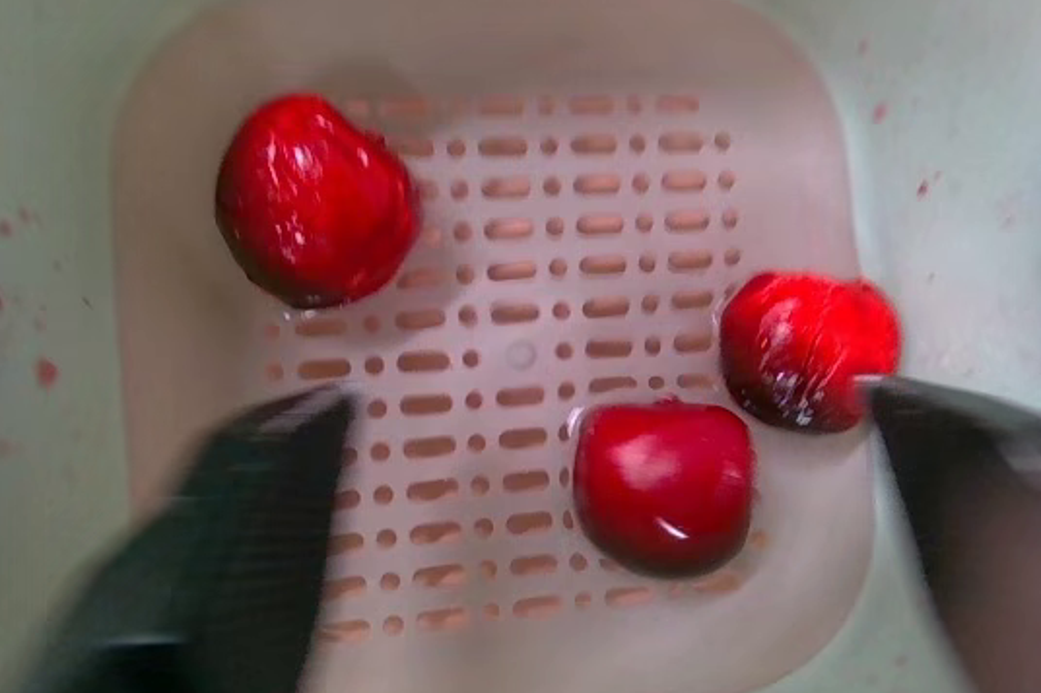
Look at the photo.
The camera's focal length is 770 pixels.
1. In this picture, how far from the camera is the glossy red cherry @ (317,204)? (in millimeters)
~117 mm
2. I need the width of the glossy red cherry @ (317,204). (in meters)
~0.032 m
